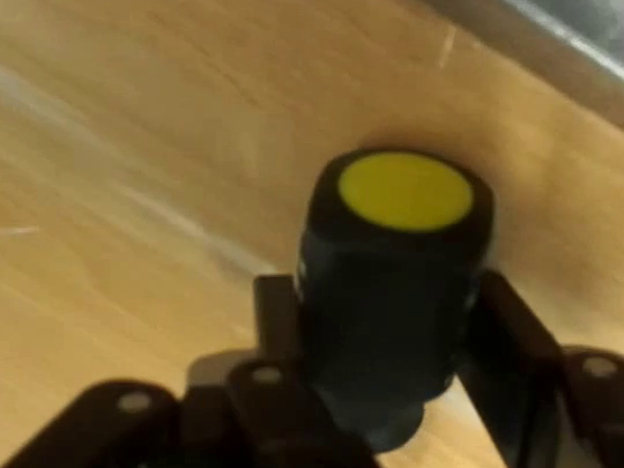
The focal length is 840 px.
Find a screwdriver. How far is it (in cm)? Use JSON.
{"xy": [403, 194], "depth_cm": 14.3}
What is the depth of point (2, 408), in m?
0.239
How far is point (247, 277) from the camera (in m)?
0.181
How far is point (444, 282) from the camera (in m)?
0.137
